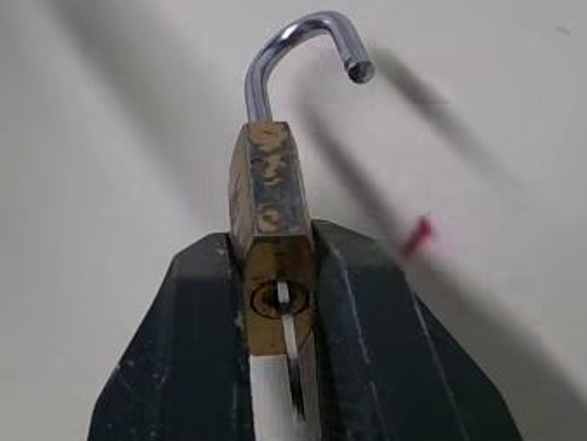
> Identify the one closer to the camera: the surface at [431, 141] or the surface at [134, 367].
Going with the surface at [134, 367].
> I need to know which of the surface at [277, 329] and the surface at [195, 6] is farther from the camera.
I think the surface at [195, 6].
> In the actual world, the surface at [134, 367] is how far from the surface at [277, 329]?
Straight line: 2.7 centimeters.
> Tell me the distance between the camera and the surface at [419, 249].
It's roughly 10.4 centimeters from the lens.
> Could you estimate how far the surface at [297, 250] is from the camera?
8.9 centimeters, roughly.
